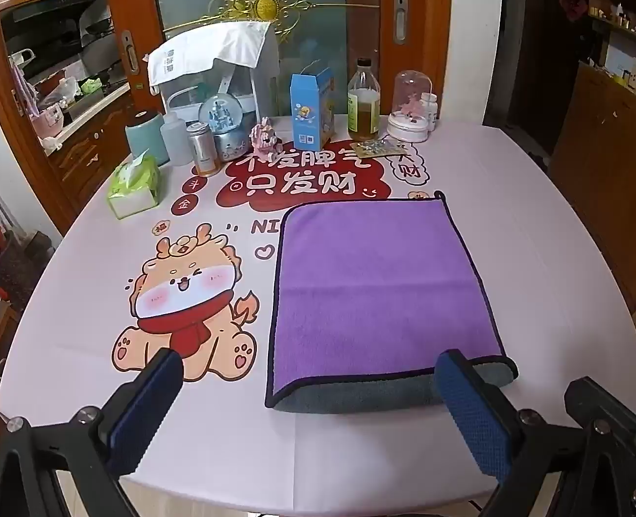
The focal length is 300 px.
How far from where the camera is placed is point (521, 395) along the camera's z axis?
0.28 metres

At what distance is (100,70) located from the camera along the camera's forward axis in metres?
1.55

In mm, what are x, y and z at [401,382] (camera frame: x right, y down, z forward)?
(89, 130, 291)

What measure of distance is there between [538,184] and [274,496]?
2.584 ft

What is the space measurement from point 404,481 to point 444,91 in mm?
912

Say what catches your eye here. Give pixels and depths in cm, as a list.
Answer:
- tissue pack (134, 186): 49.6 cm
- white appliance (220, 76): 58.4 cm
- purple towel (372, 287): 39.2 cm
- oil bottle (363, 103): 59.6 cm
- pink tablecloth (210, 424): 27.8 cm
- snow globe (227, 128): 58.6 cm

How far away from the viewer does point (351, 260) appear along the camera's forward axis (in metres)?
0.42

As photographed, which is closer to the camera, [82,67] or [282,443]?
[282,443]

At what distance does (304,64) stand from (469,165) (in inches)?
20.53

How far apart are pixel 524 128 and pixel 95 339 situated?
12.266 feet

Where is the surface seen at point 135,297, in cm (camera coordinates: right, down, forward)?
(-27.5, 5.7, 39.3)

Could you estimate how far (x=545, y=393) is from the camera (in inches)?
10.76

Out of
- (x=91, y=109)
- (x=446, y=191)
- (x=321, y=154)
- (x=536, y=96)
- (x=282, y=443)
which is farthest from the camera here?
(x=536, y=96)

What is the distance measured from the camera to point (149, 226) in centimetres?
49.9

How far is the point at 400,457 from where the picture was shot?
0.25 m

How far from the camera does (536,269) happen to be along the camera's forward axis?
403mm

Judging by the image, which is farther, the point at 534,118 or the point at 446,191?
the point at 534,118

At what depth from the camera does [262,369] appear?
324 mm
